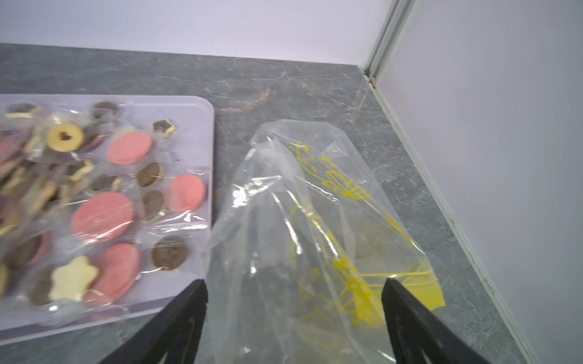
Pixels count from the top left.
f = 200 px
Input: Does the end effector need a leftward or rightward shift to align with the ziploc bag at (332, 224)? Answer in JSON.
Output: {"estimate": "right"}
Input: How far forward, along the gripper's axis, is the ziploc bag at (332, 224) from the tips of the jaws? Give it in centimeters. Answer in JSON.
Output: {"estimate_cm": 13.6}
